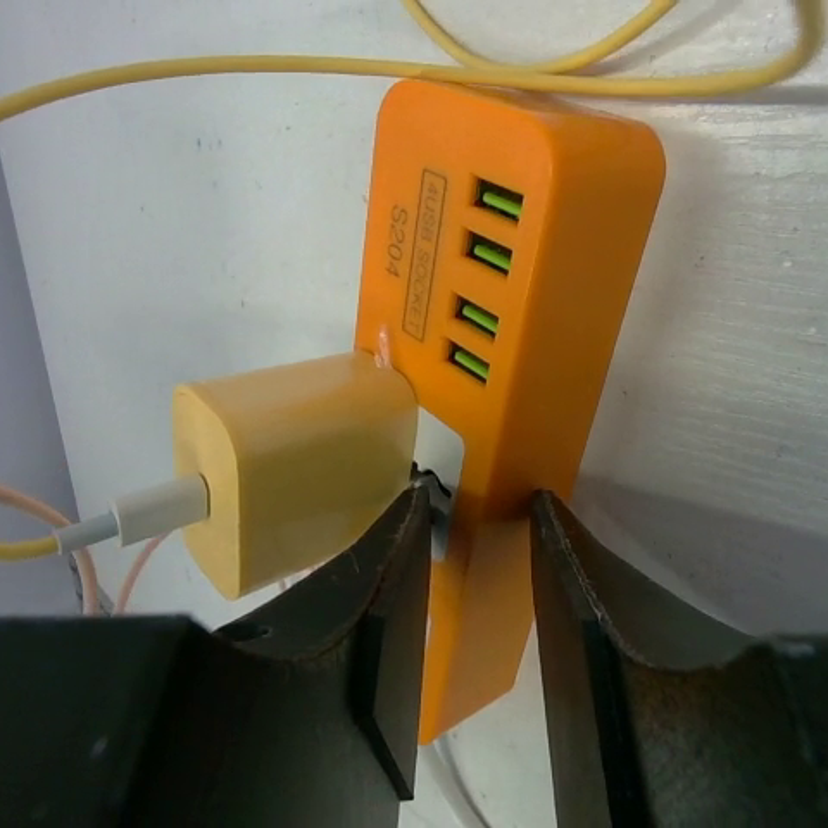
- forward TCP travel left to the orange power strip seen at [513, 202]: 21 mm
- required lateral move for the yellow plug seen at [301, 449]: left
